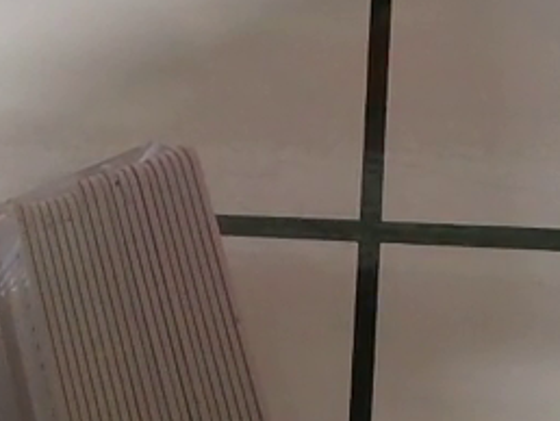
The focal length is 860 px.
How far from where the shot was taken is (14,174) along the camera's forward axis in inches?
6.75

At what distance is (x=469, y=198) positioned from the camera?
0.156 meters

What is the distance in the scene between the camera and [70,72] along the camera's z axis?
0.566 feet

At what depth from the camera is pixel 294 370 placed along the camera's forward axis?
15.6cm

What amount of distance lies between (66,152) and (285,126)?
4.5 cm

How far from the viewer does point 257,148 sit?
16.4 cm

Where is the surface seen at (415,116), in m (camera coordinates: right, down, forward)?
(0.025, -0.018, 0.160)

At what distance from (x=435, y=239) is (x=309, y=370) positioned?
1.29 inches

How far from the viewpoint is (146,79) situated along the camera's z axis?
17.0 centimetres

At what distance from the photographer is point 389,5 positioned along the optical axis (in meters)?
0.164

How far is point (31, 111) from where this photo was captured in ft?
0.565

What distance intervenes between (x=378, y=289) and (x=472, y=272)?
0.017m

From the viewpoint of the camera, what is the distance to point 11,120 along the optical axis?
173 mm

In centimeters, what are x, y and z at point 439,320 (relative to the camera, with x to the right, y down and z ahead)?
(2.8, 2.0, 15.4)

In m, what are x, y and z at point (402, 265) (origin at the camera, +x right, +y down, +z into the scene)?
(0.022, 0.010, 0.156)
